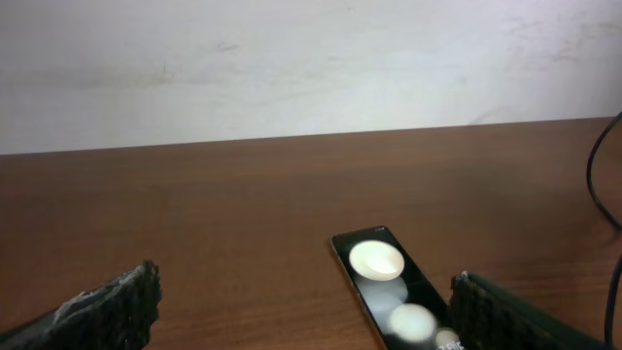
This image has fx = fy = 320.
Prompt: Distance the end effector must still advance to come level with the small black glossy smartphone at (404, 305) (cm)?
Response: It's 13.2 cm.

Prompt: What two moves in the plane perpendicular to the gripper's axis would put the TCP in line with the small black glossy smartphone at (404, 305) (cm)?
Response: Move the gripper 8.4 cm right and 15.7 cm down.

